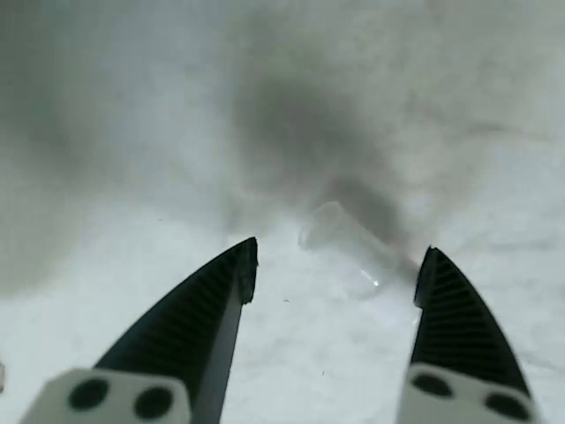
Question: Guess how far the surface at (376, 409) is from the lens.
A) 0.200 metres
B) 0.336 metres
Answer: A

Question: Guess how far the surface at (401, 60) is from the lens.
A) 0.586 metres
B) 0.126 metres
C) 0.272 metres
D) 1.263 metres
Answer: B

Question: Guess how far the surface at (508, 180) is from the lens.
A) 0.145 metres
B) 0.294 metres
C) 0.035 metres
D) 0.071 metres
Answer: A

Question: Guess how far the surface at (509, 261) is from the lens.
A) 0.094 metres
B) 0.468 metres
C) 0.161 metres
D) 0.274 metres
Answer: C

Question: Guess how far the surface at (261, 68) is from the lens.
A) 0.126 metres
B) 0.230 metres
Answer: A

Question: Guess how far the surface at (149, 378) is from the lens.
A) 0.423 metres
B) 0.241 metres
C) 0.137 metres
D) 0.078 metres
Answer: D

